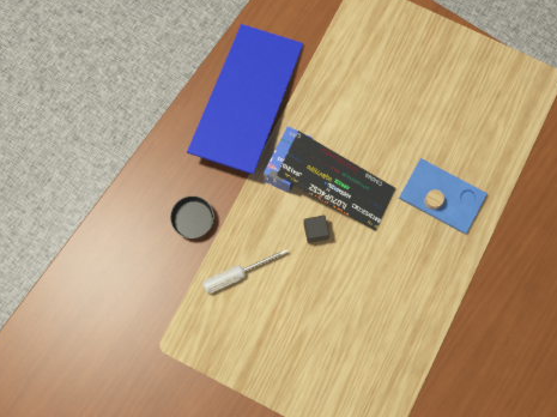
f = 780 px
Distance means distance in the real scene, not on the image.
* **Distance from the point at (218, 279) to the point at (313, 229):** 0.155m
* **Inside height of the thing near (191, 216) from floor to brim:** 0.019m
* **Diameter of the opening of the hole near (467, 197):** 0.023m
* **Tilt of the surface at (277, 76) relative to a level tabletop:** 10°
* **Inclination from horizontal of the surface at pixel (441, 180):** 0°
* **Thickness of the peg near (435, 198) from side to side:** 0.026m
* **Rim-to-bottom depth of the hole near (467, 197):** 0.006m
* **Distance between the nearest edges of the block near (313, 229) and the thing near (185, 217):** 0.132m
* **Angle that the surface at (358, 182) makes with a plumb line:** 70°
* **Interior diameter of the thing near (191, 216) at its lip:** 0.062m
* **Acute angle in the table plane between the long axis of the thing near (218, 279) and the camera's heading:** 66°
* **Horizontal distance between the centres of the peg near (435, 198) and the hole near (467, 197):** 0.053m
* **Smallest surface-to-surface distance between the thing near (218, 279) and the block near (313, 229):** 0.033m
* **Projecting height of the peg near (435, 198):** 0.020m
